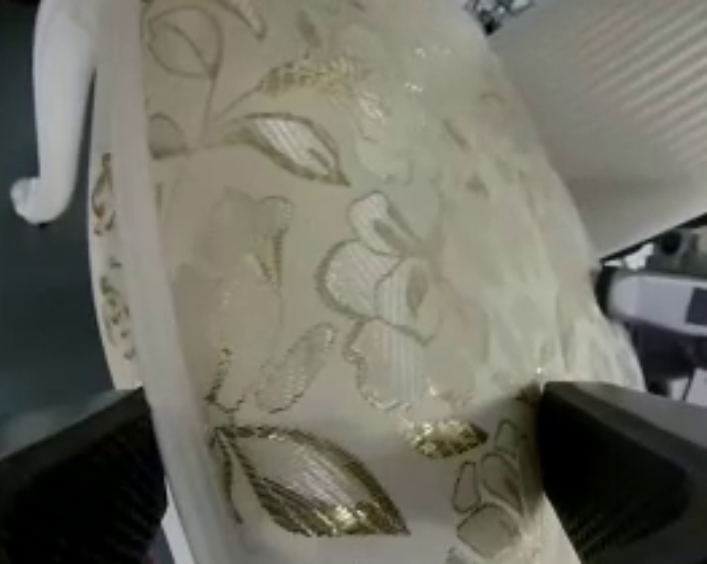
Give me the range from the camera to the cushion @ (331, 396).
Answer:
4 inches
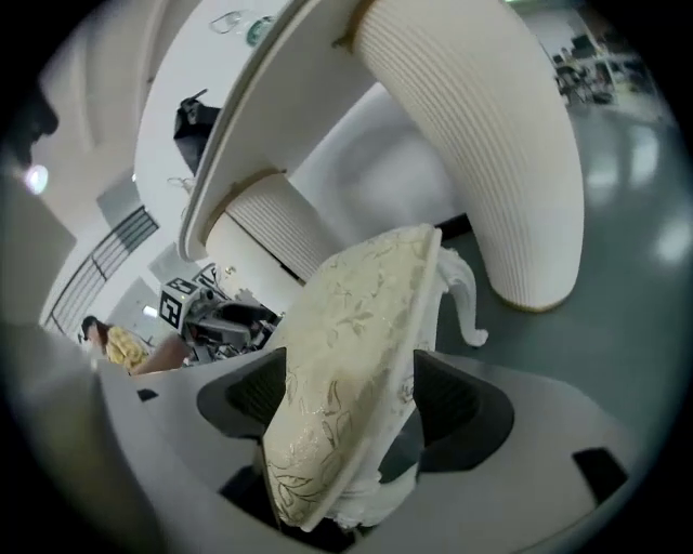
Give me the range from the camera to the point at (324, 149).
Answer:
26 inches
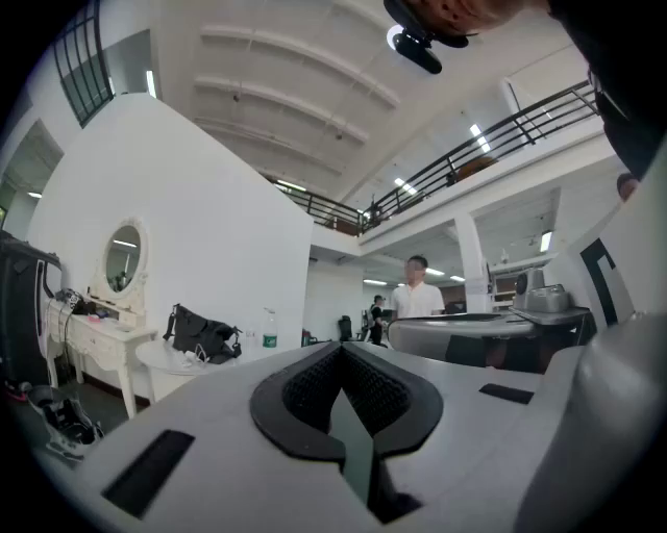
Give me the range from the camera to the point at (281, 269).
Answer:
54 inches
